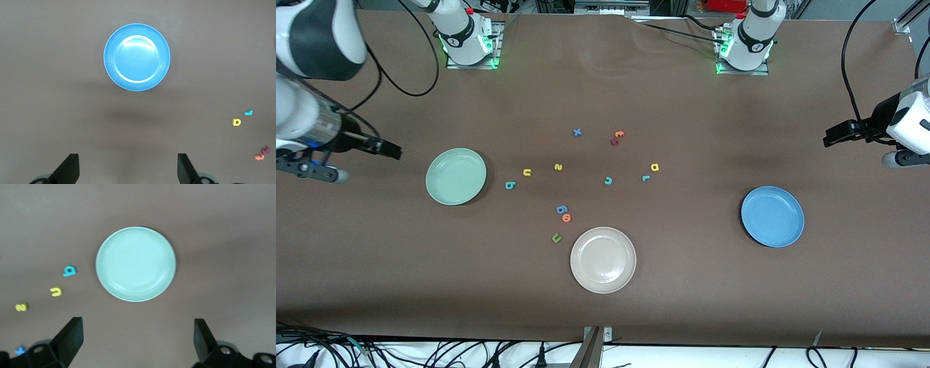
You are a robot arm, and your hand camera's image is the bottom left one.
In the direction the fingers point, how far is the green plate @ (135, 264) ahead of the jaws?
About 0.336 m

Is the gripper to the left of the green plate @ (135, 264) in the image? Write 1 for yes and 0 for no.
0

